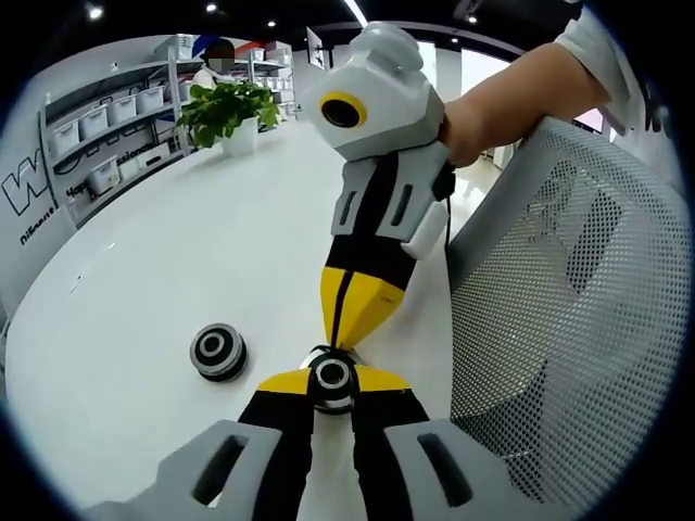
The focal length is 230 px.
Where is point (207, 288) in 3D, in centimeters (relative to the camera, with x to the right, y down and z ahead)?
(-13.9, 2.4, 20.4)

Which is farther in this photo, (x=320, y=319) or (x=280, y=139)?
(x=280, y=139)

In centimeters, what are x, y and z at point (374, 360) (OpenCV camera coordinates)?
(2.0, 6.6, 14.8)

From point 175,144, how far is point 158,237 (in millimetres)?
2588

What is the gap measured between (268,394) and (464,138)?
20.9cm

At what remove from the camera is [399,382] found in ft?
0.283

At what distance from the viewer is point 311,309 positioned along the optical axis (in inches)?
7.20

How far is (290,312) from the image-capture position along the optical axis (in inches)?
7.15

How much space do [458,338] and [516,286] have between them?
0.230 feet

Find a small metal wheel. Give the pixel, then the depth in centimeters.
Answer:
(333,376), 13.0 centimeters

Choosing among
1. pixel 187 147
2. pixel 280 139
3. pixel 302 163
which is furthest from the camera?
pixel 187 147

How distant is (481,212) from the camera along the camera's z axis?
209mm

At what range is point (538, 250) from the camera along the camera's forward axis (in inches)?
5.44

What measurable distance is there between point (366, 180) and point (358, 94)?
62 millimetres

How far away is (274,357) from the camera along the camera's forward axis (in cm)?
15.0

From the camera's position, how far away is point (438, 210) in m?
0.112

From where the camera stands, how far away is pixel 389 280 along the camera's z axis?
11.7cm
